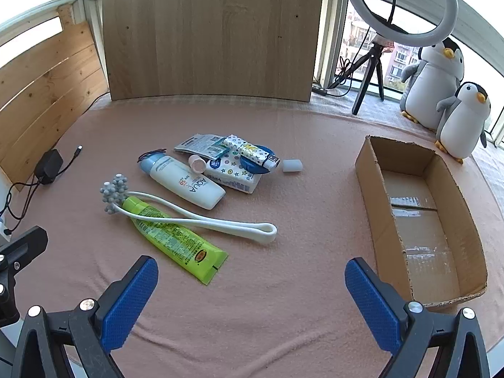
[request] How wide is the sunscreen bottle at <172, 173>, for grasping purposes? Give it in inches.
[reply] Close to 1.7 in.
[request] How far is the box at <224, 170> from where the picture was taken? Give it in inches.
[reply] 11.9 in.
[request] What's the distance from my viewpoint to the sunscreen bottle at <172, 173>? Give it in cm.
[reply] 29.7 cm from the camera.
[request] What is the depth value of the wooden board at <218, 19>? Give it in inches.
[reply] Approximately 14.9 in.
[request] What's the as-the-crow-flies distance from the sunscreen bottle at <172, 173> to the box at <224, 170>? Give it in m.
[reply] About 0.073 m, straight-line.
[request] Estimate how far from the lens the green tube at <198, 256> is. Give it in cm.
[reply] It's roughly 24.3 cm from the lens.
